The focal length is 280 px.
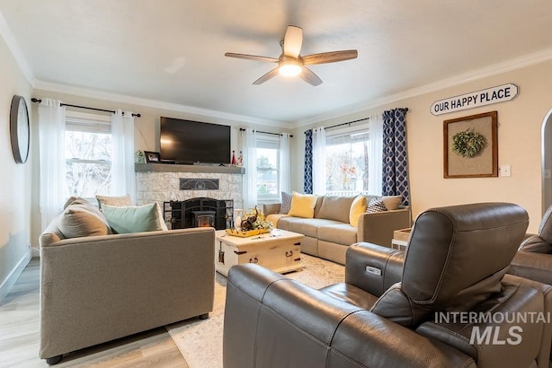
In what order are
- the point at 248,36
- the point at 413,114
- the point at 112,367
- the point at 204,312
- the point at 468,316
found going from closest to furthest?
the point at 468,316
the point at 112,367
the point at 204,312
the point at 248,36
the point at 413,114

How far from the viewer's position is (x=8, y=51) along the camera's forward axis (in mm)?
2762

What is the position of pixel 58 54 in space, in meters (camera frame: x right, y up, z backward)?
(-2.35, 1.41, -3.03)

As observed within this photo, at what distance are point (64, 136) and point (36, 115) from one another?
42cm

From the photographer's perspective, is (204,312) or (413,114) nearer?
(204,312)

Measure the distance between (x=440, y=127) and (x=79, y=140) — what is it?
525 centimetres

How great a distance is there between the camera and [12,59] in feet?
9.47

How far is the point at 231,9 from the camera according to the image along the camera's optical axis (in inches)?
87.7

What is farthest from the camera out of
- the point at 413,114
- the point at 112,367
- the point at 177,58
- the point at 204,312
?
the point at 413,114

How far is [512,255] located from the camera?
91 cm

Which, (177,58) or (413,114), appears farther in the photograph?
(413,114)

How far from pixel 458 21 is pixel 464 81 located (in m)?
1.47

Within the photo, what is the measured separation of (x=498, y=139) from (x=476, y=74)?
84cm

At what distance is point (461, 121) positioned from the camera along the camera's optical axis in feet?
11.8

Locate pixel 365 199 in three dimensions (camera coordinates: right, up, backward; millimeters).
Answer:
(1245, -219, -3877)

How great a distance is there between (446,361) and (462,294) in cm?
26

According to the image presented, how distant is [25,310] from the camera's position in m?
2.32

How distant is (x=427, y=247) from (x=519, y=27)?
293 centimetres

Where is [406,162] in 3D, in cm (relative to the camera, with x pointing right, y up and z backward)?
(198, 33, -421)

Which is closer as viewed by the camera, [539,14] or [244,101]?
[539,14]

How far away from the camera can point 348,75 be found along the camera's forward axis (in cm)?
358

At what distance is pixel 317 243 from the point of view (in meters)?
3.89

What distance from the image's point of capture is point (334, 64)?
3.24 m
